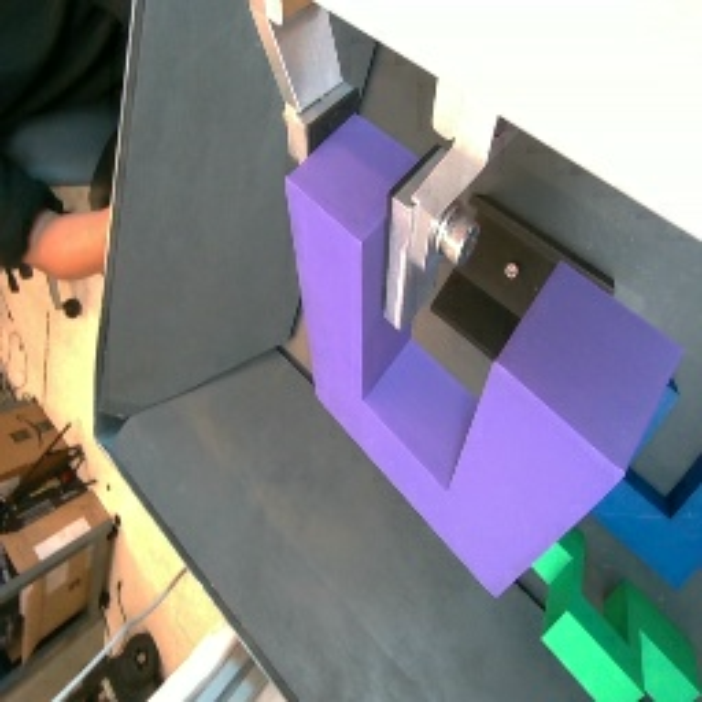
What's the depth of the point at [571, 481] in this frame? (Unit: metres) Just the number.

0.098

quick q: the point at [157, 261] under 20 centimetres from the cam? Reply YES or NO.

NO

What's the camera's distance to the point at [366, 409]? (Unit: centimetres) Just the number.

17.1

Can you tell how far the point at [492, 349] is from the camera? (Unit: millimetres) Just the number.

374

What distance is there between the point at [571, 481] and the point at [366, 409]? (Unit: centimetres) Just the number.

8.5

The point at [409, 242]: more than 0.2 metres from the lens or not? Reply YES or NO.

NO

